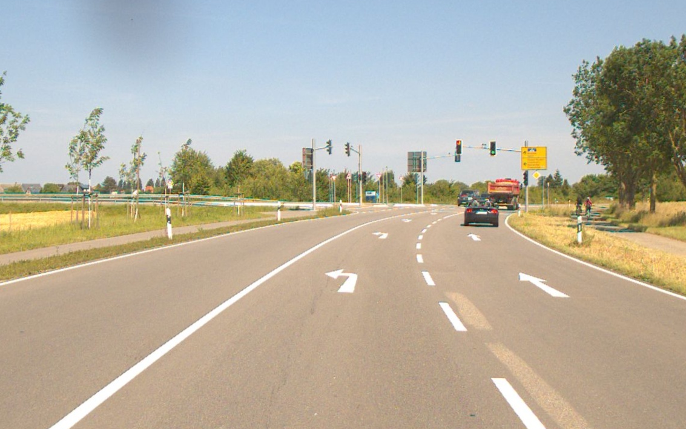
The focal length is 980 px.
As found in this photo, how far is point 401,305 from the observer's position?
45.8 ft

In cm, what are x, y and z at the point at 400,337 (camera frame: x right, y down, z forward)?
(63, 129, 1079)

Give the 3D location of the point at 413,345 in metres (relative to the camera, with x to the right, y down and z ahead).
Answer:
(0.73, 1.28, 10.13)

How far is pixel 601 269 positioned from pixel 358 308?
10.1 m

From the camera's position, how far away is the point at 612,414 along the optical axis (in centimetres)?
718

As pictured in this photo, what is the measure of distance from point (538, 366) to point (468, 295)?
6.33m

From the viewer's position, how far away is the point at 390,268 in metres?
20.9

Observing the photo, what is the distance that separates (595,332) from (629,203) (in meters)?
69.8

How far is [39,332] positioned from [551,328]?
19.2 feet

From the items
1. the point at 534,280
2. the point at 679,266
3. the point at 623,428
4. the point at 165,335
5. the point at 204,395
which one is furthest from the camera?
the point at 679,266

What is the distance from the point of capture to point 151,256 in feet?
77.2

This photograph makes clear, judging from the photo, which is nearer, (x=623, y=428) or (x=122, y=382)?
(x=623, y=428)

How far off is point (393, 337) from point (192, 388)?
3459 millimetres

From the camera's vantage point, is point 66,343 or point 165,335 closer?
point 66,343

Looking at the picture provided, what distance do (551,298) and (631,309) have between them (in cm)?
161

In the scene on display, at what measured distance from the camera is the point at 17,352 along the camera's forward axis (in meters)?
9.14

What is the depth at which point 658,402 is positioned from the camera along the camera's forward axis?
7564 mm

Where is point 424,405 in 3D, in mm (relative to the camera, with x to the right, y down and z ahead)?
(606, 1350, 7333)

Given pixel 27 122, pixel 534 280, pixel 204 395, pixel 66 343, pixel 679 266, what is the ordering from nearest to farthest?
pixel 204 395 < pixel 66 343 < pixel 534 280 < pixel 679 266 < pixel 27 122

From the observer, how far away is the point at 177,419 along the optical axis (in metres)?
6.64

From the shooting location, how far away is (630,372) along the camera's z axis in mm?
8829

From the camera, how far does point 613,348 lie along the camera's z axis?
1033cm

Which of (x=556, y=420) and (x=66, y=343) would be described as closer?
(x=556, y=420)
